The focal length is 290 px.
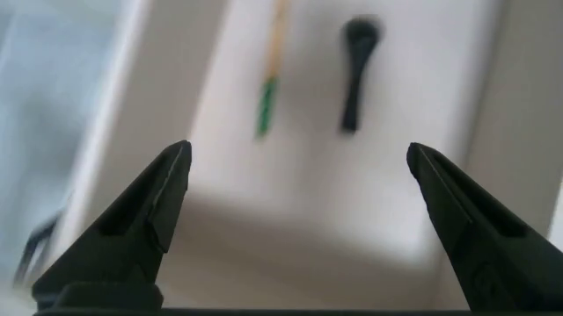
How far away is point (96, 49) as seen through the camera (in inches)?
33.45

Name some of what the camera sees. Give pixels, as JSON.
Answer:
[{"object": "chopsticks", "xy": [273, 70]}]

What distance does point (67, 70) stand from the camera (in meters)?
0.86

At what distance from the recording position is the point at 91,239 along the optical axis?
0.250ft

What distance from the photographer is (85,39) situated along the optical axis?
856 mm

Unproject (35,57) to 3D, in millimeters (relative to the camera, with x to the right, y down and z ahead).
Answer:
(-754, -308, 875)

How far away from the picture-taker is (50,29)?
0.87m

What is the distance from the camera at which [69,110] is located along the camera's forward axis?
0.86 metres

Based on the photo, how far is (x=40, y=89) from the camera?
86.8cm

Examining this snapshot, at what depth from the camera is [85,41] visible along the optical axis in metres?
0.86
